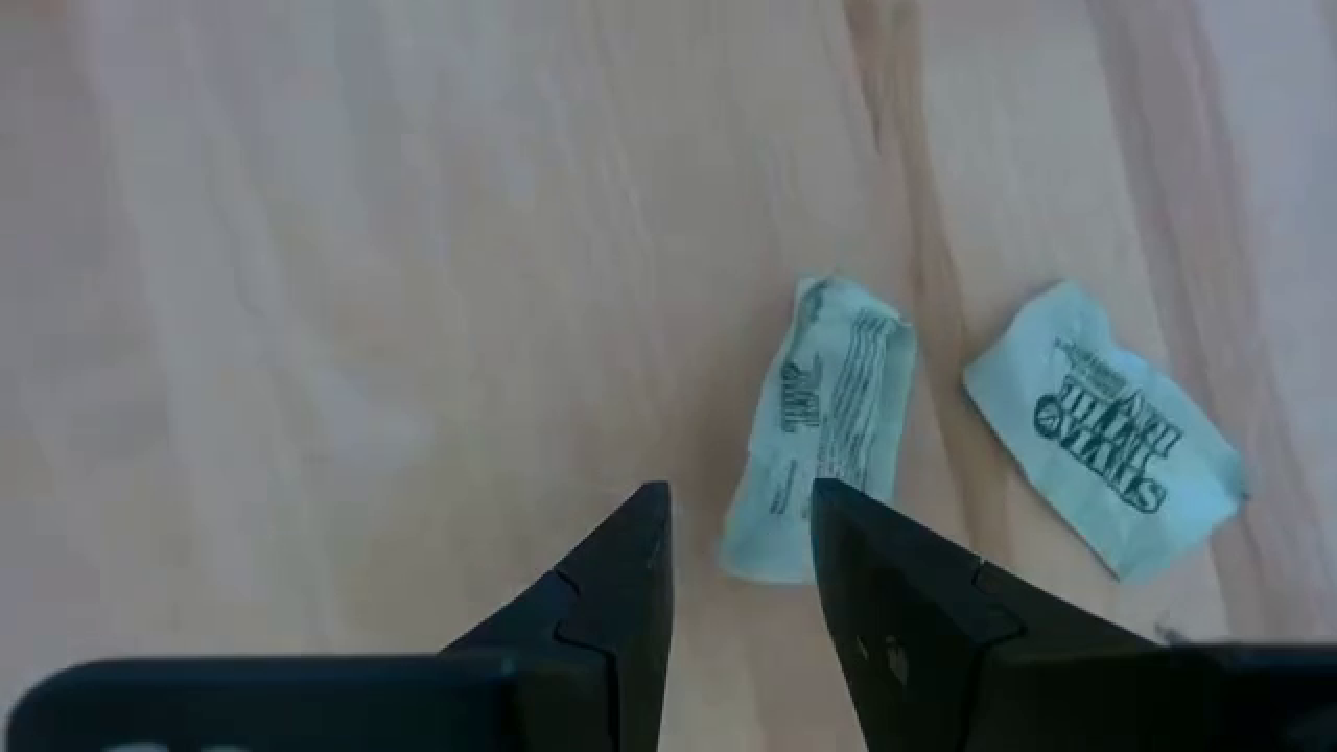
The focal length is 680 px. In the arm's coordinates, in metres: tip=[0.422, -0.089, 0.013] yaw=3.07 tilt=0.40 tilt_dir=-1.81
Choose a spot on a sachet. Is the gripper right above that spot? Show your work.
Sachet: pixel (822, 418)
Spot straight below the gripper: (726, 493)
Offset right in the image ≈ 0.018 m
Offset up in the image ≈ 0.013 m
Image right, in the arm's axes = (cos(yaw), sin(yaw)) = (cos(3.07), sin(3.07)) = (-0.997, 0.072)
Image up, in the arm's axes = (-sin(yaw), cos(yaw)) = (-0.072, -0.997)
Move = offset right · image right + offset up · image up = 0.018 · (-0.997, 0.072) + 0.013 · (-0.072, -0.997) = (-0.019, -0.012) m
New position = tip + move = (0.422, -0.089) + (-0.019, -0.012) = (0.403, -0.101) m
Length of the move = √((-0.019)² + (-0.012)²) = 0.022 m
Lined up (within 0.02 m)? 0.022 ≥ 0.02, so no
